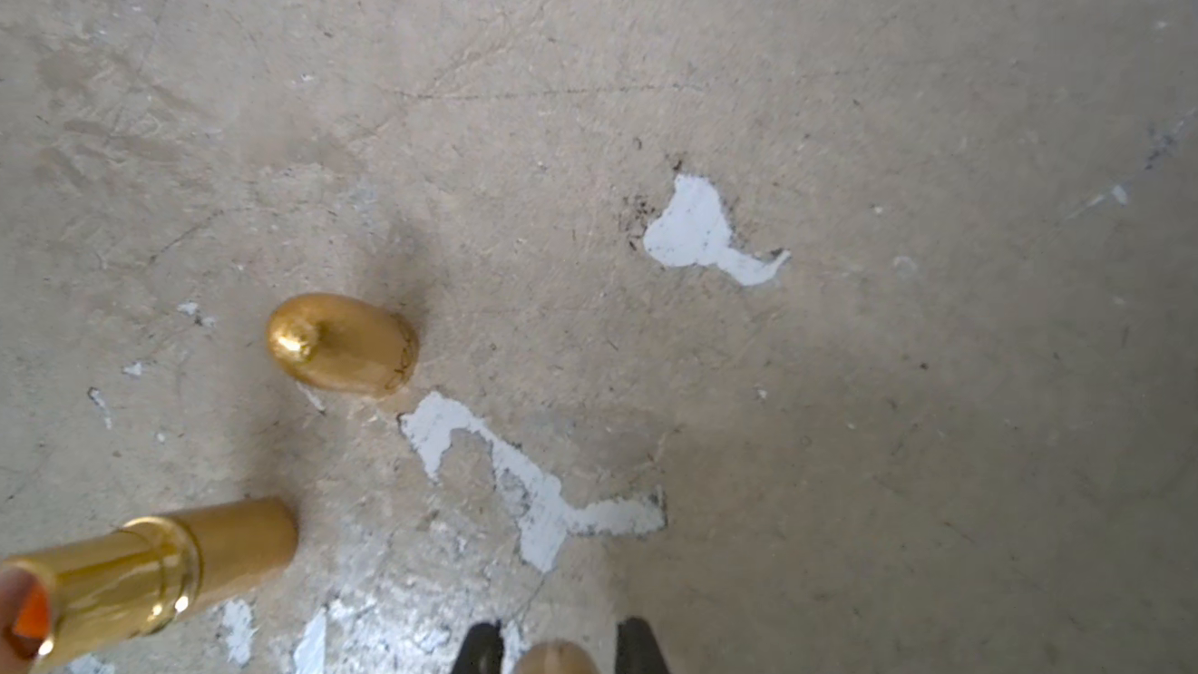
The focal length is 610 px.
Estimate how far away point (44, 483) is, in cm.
15.7
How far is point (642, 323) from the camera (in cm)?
13.9
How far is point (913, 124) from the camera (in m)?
0.136
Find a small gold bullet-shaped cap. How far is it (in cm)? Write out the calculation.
Position in the image: (345, 346)
Edges: (334, 390), (349, 298)
Span in pixels = √((349 − 334)² + (390 − 298)²) = 93 px
Physical span ≈ 1.8 cm
Depth = focal length × physical span ÷ span in pixels = 610 × 1.8 ÷ 93 = 11.8 cm
